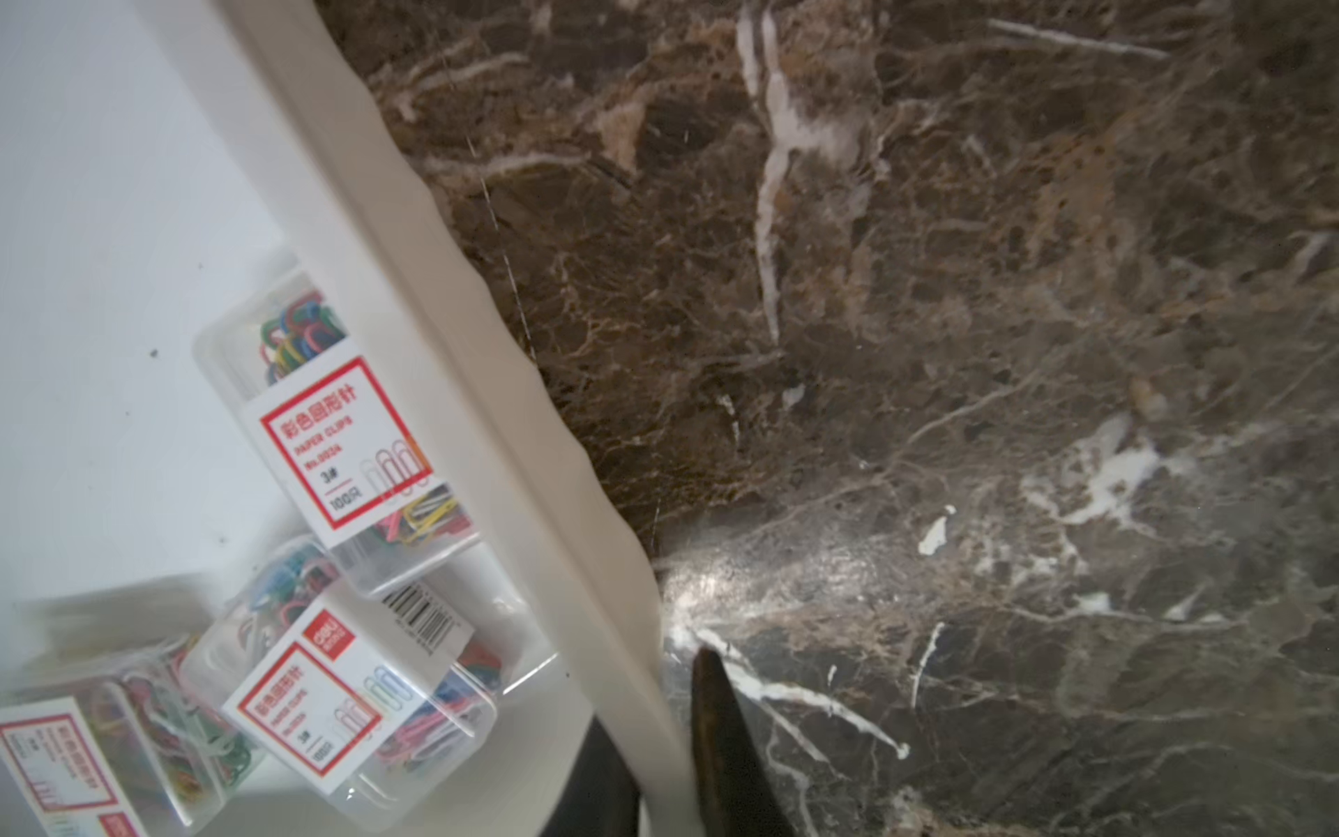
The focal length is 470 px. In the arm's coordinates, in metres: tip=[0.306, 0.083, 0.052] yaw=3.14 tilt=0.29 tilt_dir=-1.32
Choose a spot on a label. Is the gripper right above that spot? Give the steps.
Label: at (346, 460)
Where the gripper would land: (681, 573)
Error right in the image ~ -0.075 m
Error up in the image ~ 0.038 m
Image right, in the arm's axes = (cos(yaw), sin(yaw)) = (cos(3.14), sin(3.14)) = (-1.000, 0.002)
Image up, in the arm's axes = (-sin(yaw), cos(yaw)) = (-0.002, -1.000)
Move = error right * image right + error up * image up = -0.075 * (-1.000, 0.002) + 0.038 * (-0.002, -1.000) = (0.075, -0.038) m
Goal = tip + move = (0.306, 0.083) + (0.075, -0.038) = (0.381, 0.045) m
Distance to move = sqrt(0.075**2 + (-0.038)**2) = 0.084 m
Lined up (within 0.02 m)? 0.084 >= 0.02, so no
